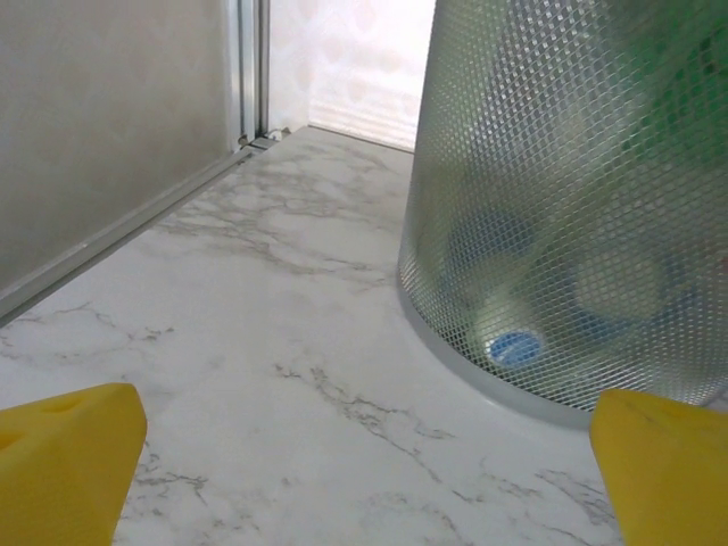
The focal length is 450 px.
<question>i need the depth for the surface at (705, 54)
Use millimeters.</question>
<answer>approx. 125 mm</answer>
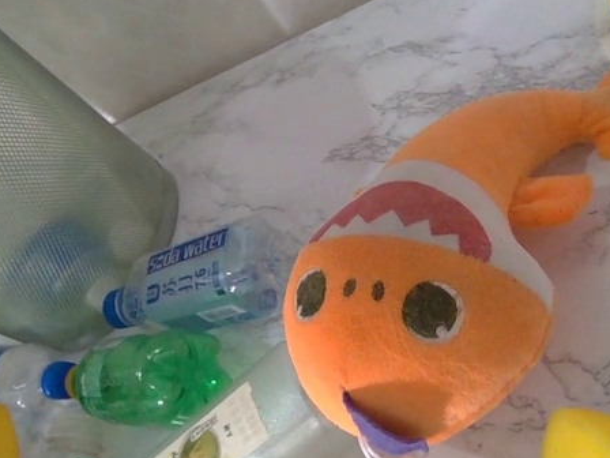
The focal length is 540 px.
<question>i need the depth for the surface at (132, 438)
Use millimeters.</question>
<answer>approx. 383 mm</answer>
